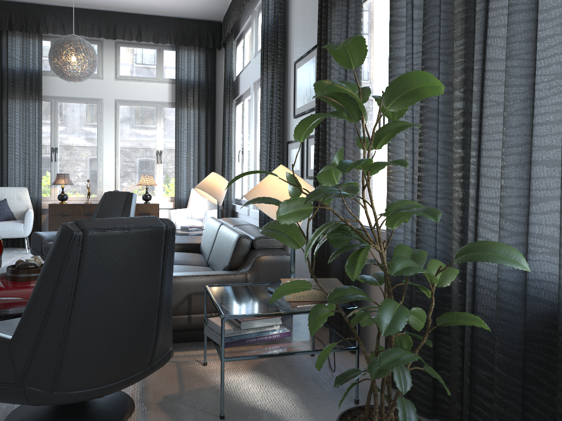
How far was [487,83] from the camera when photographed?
159 centimetres

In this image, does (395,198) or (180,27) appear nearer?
(395,198)

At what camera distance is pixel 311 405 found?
2.04 meters

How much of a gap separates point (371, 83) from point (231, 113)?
392 cm

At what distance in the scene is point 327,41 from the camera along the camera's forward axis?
3.08 metres

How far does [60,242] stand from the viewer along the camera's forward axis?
1.44m

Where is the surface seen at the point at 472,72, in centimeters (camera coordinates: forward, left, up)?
(171, -67, 42)

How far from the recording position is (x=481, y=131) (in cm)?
160

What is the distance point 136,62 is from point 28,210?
2.54 metres

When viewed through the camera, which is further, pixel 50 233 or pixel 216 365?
pixel 50 233

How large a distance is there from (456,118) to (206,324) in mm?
1477

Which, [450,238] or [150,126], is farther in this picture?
[150,126]

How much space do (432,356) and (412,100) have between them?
108 cm

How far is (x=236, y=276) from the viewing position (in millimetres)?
2642

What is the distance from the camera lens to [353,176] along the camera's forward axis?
8.63 feet

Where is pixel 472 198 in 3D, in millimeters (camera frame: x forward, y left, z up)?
(1618, -636, -26)

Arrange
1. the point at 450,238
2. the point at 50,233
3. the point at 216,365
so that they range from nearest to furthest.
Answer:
the point at 450,238, the point at 216,365, the point at 50,233

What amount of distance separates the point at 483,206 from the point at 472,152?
18cm

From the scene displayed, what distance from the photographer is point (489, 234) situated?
1.57 metres

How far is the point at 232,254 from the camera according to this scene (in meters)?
2.86

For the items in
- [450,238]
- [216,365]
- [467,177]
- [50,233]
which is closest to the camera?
[467,177]

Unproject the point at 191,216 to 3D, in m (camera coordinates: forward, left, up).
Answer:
(7.05, 1.30, -0.37)

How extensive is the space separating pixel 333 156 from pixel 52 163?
205 inches
